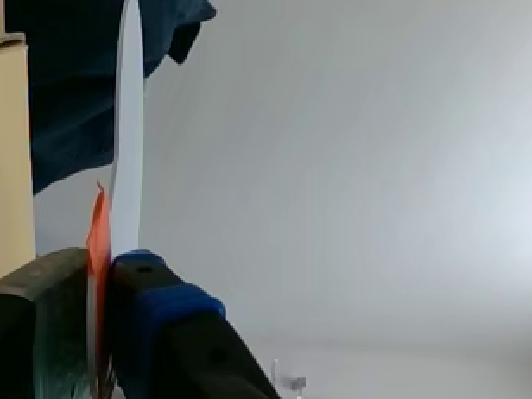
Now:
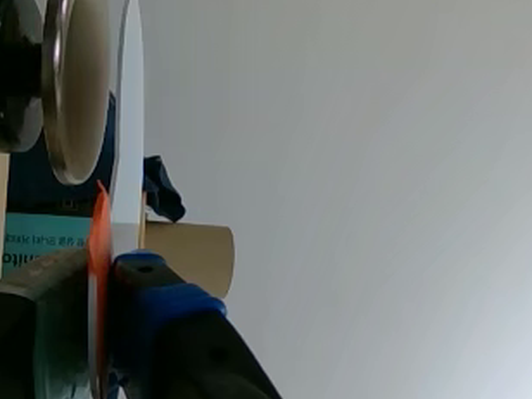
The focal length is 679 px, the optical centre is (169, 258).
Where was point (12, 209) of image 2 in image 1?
out of view
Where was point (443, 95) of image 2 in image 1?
out of view
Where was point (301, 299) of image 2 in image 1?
out of view
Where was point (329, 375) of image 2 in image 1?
[365, 83]
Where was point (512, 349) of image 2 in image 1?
out of view
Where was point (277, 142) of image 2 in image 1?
out of view
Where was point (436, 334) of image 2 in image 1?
[488, 37]
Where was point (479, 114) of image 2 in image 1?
out of view
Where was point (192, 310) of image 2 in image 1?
on the gripper
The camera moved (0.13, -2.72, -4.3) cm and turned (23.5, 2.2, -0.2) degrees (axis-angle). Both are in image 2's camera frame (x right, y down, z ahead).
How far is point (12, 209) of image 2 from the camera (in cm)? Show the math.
Same point in image 1: out of view, so can't triangulate
Depth ~ 65.4 cm
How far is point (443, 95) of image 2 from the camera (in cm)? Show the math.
Same point in image 1: out of view, so can't triangulate
Depth ~ 103.3 cm
